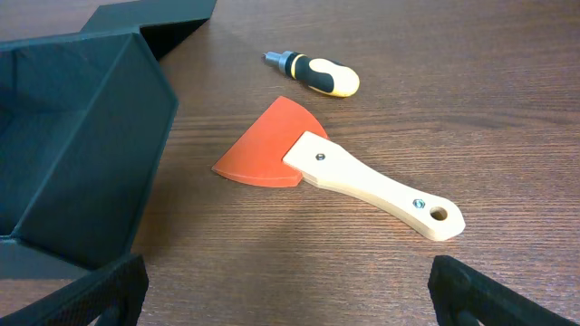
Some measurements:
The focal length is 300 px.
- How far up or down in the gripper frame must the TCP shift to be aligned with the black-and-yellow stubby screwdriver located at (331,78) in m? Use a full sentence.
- In the wrist camera image, the vertical offset of the black-and-yellow stubby screwdriver located at (331,78) from the gripper's pointing line is 0.030 metres up.
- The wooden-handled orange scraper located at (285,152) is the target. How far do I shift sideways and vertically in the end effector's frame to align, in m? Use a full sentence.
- In gripper coordinates, pointing the fingers straight at the wooden-handled orange scraper located at (285,152) calls for a shift of 0.003 metres left and 0.021 metres down.
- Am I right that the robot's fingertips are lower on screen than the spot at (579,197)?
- Yes.
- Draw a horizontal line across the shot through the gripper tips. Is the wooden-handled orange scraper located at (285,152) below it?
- No.
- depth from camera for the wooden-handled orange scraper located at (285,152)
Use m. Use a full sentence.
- The wooden-handled orange scraper located at (285,152) lies at roughly 0.237 metres from the camera.
